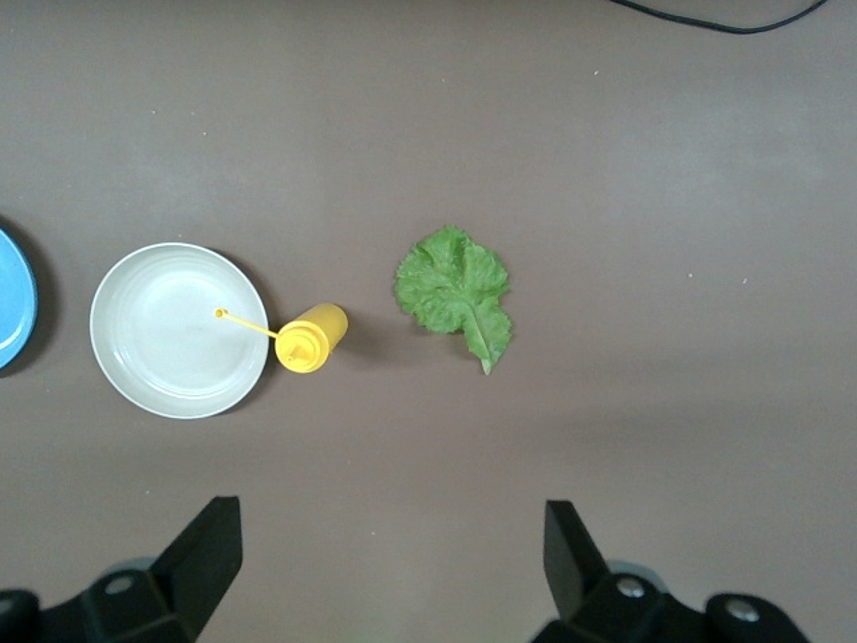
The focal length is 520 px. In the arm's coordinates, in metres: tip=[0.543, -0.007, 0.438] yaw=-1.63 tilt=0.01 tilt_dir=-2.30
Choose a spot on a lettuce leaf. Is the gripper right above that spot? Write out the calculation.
Lettuce leaf: pixel (450, 280)
Where the gripper would land: (417, 330)
Gap right in the image ≈ 0.038 m
Gap up in the image ≈ 0.056 m
Image right, in the arm's axes = (cos(yaw), sin(yaw)) = (cos(-1.63), sin(-1.63)) = (-0.059, -0.998)
Image up, in the arm's axes = (-sin(yaw), cos(yaw)) = (0.998, -0.059)
Move = gap right × image right + gap up × image up = 0.038 × (-0.059, -0.998) + 0.056 × (0.998, -0.059) = (0.054, -0.041) m
Target = tip + move = (0.543, -0.007) + (0.054, -0.041) = (0.597, -0.048) m
Distance to move = √(0.054² + (-0.041)²) = 0.068 m
Lined up (within 0.02 m)? 0.068 ≥ 0.02, so no
